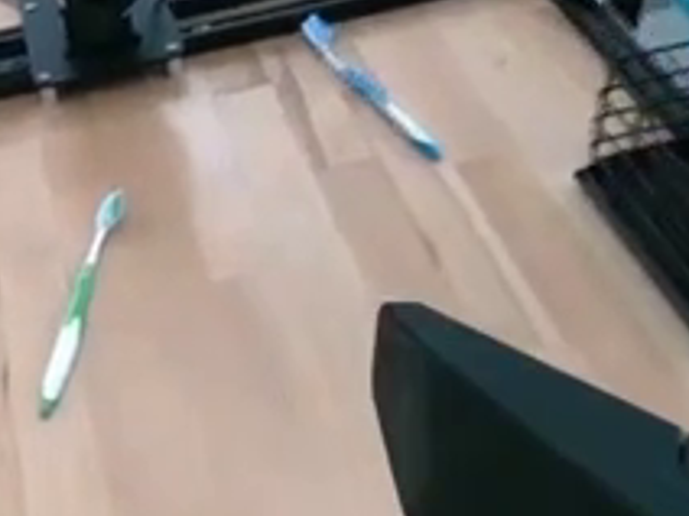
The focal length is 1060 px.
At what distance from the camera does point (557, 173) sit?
77.4cm

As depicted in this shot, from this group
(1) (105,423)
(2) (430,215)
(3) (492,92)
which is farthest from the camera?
(3) (492,92)

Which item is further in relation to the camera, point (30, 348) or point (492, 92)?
point (492, 92)

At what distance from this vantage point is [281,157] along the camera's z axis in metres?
0.79

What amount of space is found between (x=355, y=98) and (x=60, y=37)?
24.9cm

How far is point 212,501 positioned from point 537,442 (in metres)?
0.54

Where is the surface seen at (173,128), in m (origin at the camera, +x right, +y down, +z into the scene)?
(-0.132, -0.100, 0.807)

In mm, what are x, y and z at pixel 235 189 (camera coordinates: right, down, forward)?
(-80, -49, 764)

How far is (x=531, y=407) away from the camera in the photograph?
8.7 centimetres

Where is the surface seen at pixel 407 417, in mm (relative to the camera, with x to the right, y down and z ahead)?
(5, 15, 105)

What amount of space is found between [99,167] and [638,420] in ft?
2.38

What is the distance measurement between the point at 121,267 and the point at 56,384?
0.10 metres

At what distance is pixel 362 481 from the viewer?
611 millimetres

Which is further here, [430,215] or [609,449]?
[430,215]

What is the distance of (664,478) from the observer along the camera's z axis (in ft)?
0.26

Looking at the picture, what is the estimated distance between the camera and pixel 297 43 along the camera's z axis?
0.88 meters

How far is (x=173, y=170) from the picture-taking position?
77.6 cm

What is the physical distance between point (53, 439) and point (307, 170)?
0.903 feet

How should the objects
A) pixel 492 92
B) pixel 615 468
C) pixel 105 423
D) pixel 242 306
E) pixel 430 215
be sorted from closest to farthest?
pixel 615 468 → pixel 105 423 → pixel 242 306 → pixel 430 215 → pixel 492 92

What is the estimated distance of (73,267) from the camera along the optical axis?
0.71m

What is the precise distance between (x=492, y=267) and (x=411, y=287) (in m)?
0.05

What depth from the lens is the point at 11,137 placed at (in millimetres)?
802

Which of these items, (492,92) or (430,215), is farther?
(492,92)
